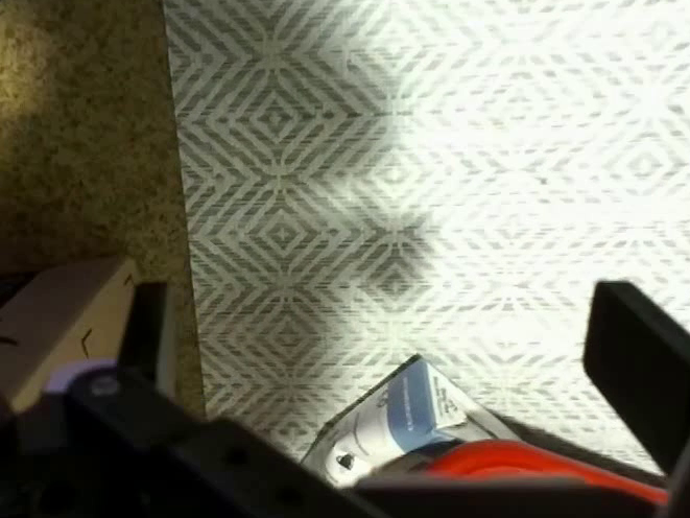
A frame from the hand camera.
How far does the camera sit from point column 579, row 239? approximately 43.3 cm
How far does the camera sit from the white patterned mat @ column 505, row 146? approximately 41.3 cm
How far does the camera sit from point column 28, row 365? approximately 31.6 cm
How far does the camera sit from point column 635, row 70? approximately 39.8 cm
